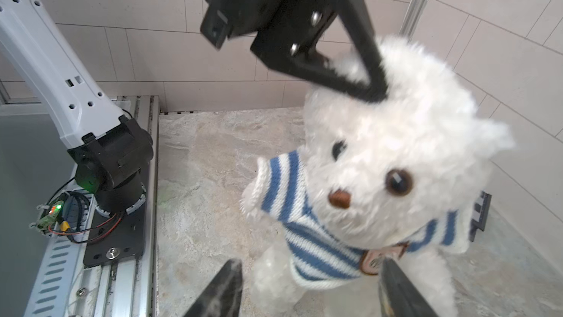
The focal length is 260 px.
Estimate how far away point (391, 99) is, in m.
0.146
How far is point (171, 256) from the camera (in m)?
0.391
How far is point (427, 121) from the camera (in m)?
0.135
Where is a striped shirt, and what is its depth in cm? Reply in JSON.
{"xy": [326, 262], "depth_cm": 17.8}
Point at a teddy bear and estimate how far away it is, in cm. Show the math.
Location: (372, 194)
Edges: (339, 287), (417, 44)
Size in the image = sqrt((417 - 339)^2 + (287 - 44)^2) = 255 px
Actual size ≈ 16.4 cm
Distance = focal length * actual size / size in the image = 260 * 16.4 / 255 = 16.7 cm
